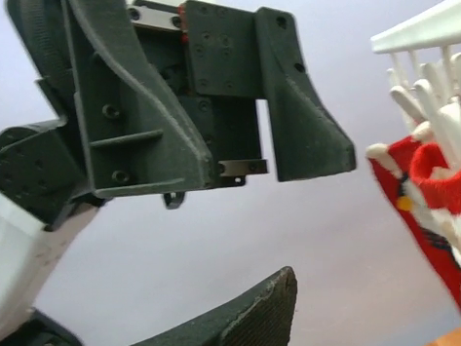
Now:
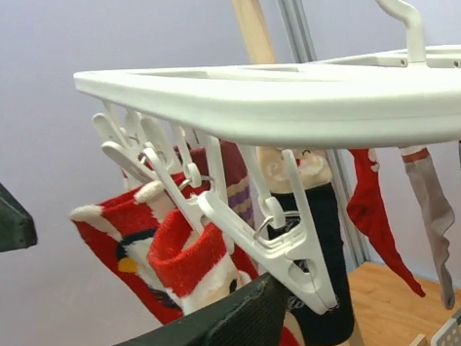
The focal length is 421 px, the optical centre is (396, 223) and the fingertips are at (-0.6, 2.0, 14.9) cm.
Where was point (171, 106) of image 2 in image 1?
[448, 22]
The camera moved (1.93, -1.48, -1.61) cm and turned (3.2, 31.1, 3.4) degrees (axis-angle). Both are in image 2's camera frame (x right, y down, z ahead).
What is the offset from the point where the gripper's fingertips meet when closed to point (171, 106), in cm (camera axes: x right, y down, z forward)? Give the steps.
Same point in image 1: (448, 22)
Lens distortion: small
Without the rotation = (448, 22) rotated by (-3.2, -31.1, -3.4) degrees = (197, 38)
Disparity in y = 38 - 106 = -68 px
Pixels from centre = 38 - 223 = -185 px
Depth = (focal length * move down - pixels from centre * move ahead) / disparity = (421 * (-1.48) - (-185) * (-1.61)) / (-68) = (-623.08 - 297.85) / (-68) = -920.93 / (-68) = 13.5 cm
Right of the camera = (x - centre x) * depth / focal length = (171 - 396) * 13.5 / 421 = -7.2 cm
Down from the camera = (y - centre y) * depth / focal length = (106 - 223) * 13.5 / 421 = -3.8 cm
From the fingertips = (right, down, depth) - fingertips = (-7.2, -3.8, 13.5) - (-0.6, 2.0, 14.9) = (-6.6, -5.8, -1.4) cm
If I closed now, would that point be between the fingertips? no
